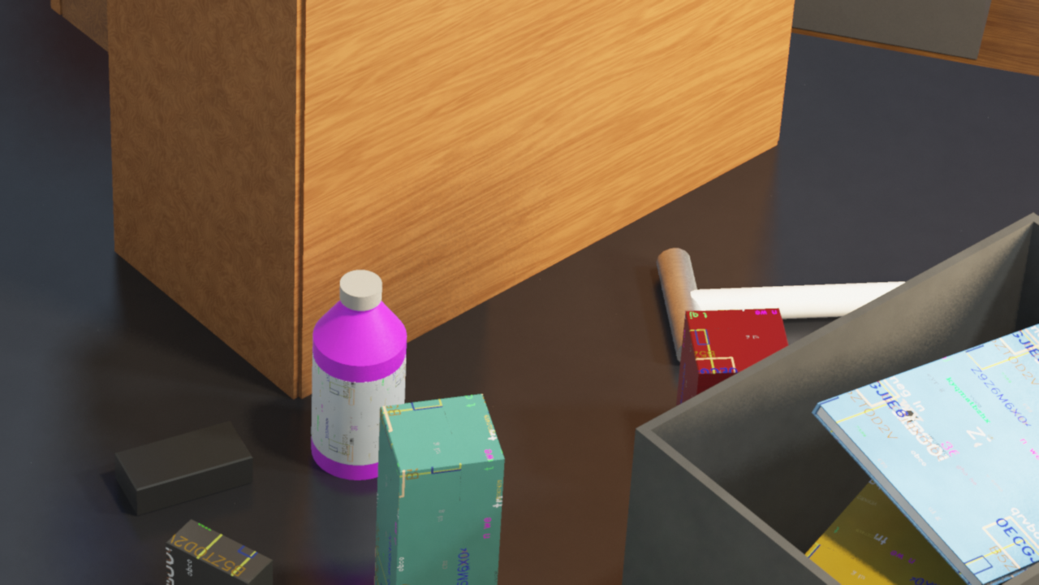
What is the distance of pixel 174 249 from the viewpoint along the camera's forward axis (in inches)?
113.57

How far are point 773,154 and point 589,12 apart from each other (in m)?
0.319

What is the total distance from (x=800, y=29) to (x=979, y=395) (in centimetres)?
181.7

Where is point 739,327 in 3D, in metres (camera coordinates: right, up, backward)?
(0.159, -0.025, -2.736)

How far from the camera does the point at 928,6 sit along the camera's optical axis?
14.064ft

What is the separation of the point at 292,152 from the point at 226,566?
1.006 ft

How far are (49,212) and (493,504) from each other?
60.3 centimetres

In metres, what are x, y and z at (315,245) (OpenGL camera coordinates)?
(-0.149, 0.034, -2.753)

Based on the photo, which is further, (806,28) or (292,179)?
(806,28)

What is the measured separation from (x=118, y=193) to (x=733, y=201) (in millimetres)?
499

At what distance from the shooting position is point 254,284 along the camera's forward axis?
9.225 ft

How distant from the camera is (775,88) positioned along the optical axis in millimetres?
3060

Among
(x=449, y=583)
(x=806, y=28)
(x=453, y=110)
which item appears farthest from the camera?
(x=806, y=28)

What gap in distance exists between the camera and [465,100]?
278.5 centimetres

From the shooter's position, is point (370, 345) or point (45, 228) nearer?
point (370, 345)

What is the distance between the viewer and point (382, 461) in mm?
2577

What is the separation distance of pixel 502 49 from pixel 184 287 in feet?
1.054

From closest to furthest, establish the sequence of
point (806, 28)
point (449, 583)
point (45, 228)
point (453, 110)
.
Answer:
point (449, 583)
point (453, 110)
point (45, 228)
point (806, 28)

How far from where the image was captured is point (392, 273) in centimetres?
283.5

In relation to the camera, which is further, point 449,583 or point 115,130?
point 115,130

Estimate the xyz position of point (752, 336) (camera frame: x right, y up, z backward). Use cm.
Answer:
(16.9, -3.2, -272.9)

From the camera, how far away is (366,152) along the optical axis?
8.978 ft

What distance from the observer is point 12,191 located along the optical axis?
3.013 metres
